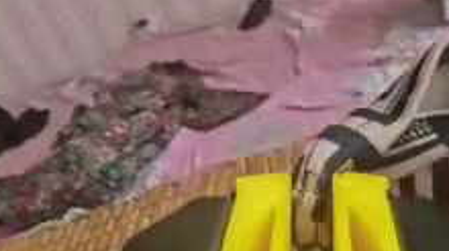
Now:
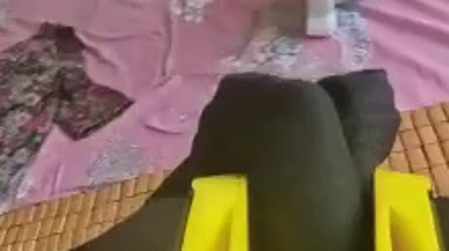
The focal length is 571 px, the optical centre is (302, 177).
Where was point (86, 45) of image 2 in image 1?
[201, 70]
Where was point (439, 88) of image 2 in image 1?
out of view
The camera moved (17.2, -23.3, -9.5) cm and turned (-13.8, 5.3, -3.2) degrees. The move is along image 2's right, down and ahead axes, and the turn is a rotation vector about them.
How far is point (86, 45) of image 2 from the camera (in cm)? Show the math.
Same point in image 1: (201, 70)
Lens distortion: too large to triangulate
Estimated depth ≈ 120.2 cm
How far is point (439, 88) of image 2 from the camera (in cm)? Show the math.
Same point in image 1: out of view, so can't triangulate
Estimated depth ≈ 80.2 cm
